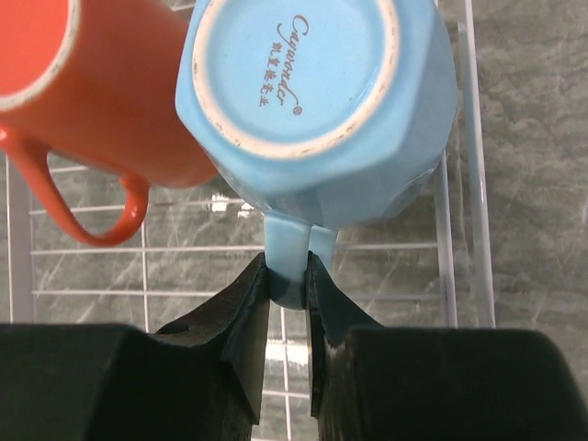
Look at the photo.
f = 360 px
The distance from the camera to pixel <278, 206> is 0.10 m.
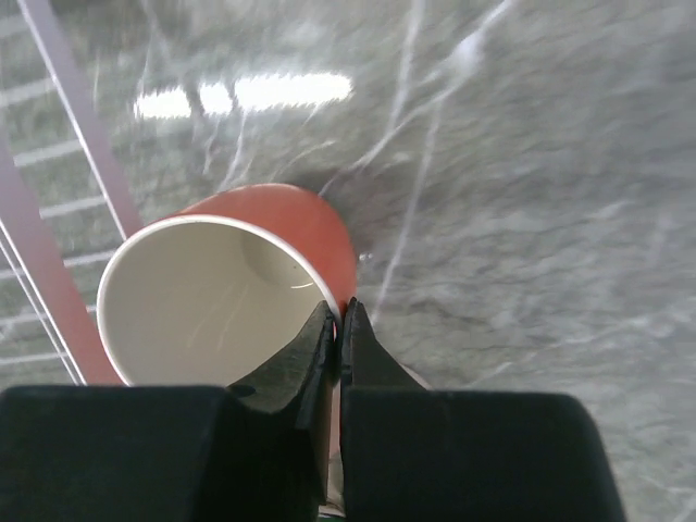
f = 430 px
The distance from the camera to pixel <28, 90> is 0.24 m.
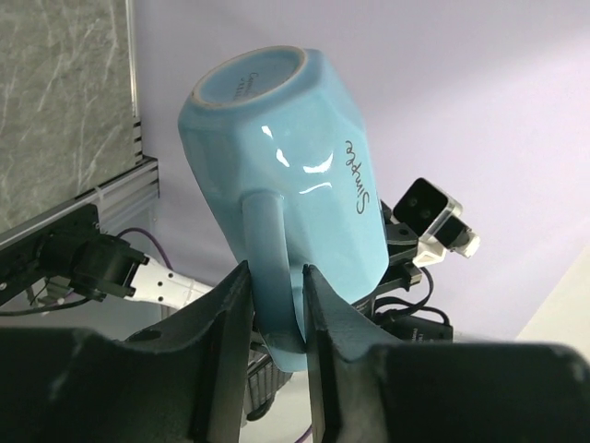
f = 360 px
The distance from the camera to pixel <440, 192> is 0.29 m.
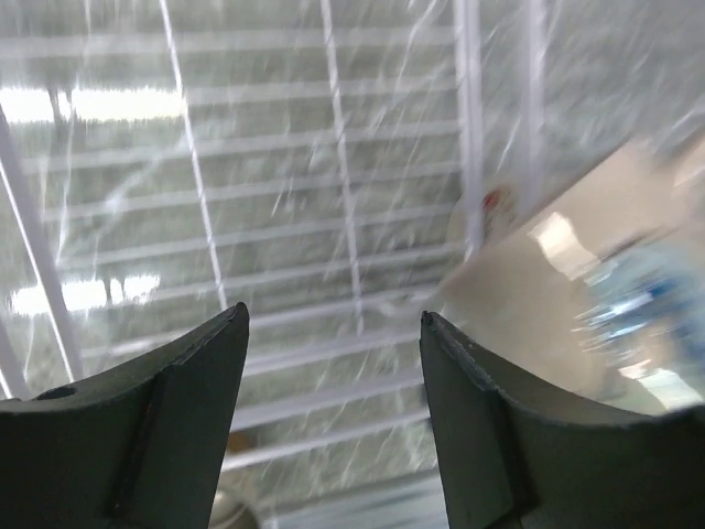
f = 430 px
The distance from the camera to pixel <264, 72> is 0.28 m.
